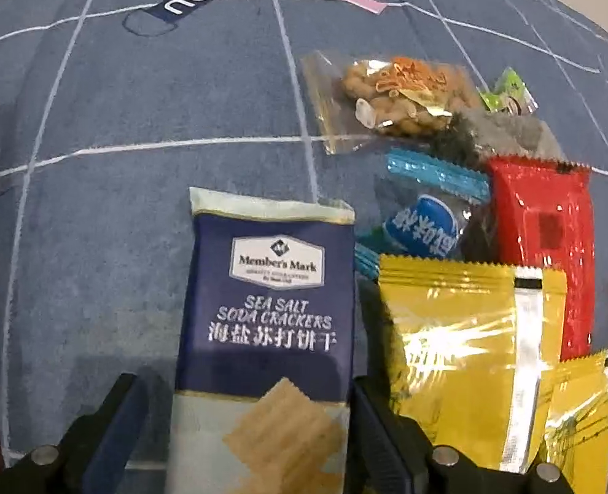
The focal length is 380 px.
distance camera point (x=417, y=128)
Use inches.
6
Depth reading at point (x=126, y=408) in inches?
3
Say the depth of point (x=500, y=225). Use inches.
5
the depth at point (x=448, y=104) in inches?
6
